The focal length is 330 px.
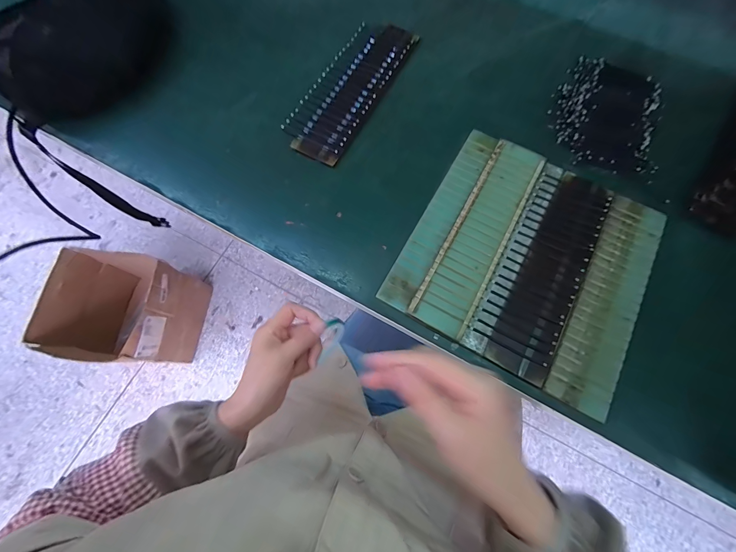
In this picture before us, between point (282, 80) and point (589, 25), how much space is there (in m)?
0.474

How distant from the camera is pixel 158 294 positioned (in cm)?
85.7

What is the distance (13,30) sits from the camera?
386 mm

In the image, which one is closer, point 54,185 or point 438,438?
point 438,438

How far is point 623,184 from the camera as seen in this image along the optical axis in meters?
0.417

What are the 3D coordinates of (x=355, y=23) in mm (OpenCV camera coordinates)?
(-20, -399, 515)

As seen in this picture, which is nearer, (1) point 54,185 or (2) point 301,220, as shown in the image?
(2) point 301,220

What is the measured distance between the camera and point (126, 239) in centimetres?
119.7

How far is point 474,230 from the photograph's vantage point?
1.262ft

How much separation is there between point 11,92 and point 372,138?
434mm

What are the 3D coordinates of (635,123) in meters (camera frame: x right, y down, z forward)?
(0.342, -0.195, 0.418)

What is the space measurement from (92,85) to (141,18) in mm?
119

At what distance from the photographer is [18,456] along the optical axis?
986mm

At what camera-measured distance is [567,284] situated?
1.205ft

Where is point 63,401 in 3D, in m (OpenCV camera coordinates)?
(-0.954, 0.394, 1.024)

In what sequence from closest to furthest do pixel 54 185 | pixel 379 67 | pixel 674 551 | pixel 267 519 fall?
pixel 267 519, pixel 379 67, pixel 674 551, pixel 54 185

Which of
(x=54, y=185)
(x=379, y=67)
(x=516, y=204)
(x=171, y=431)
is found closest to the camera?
(x=171, y=431)

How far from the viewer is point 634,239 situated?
1.275 feet

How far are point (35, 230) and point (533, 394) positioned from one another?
1621 millimetres

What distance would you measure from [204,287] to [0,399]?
0.710m

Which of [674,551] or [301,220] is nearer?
[301,220]

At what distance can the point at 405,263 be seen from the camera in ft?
1.231

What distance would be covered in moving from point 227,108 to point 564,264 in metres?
0.466
